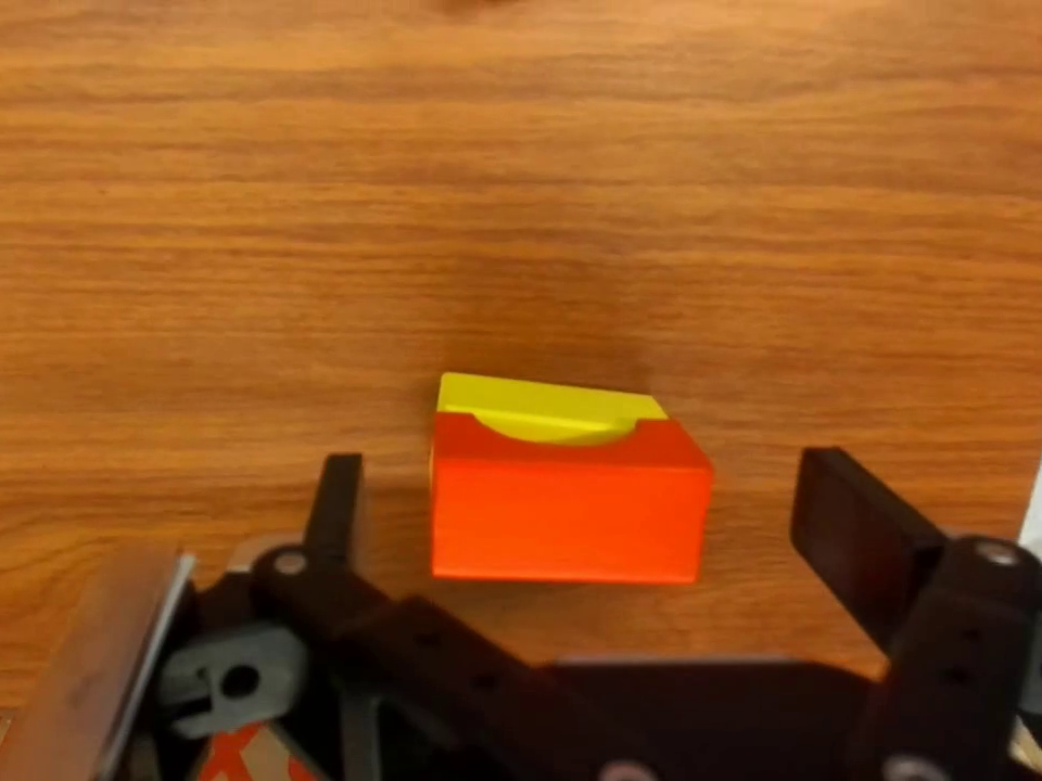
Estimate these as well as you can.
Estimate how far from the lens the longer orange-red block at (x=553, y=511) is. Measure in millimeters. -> 188
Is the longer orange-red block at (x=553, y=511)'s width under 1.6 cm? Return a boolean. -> False
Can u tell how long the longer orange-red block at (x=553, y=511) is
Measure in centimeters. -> 6.5
